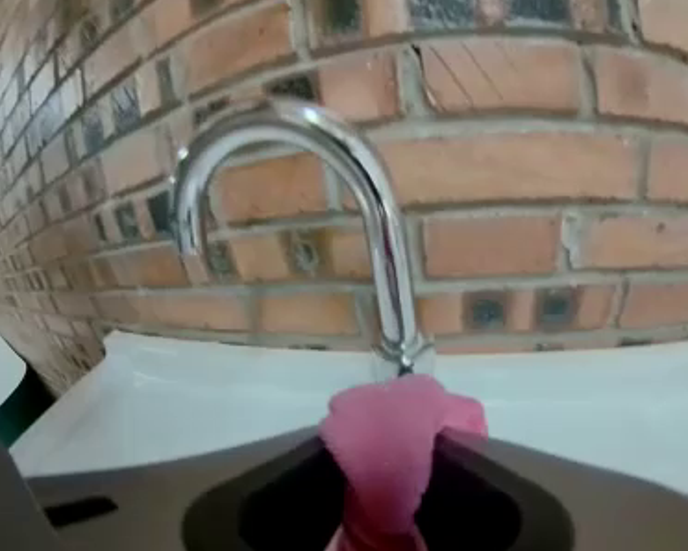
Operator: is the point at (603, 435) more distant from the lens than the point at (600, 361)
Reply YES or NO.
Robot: NO.
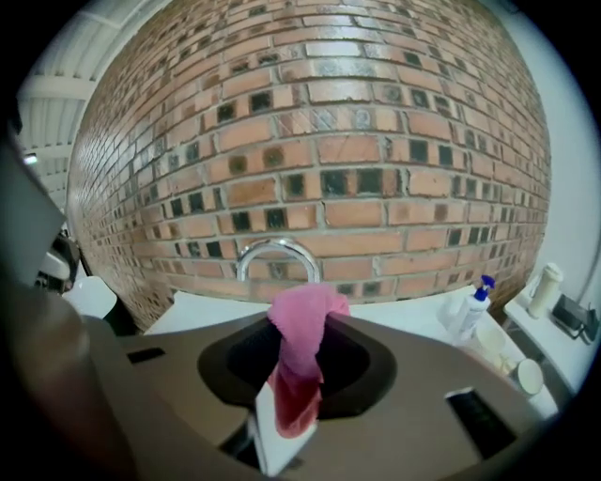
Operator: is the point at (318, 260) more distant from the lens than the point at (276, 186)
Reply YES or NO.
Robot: YES.
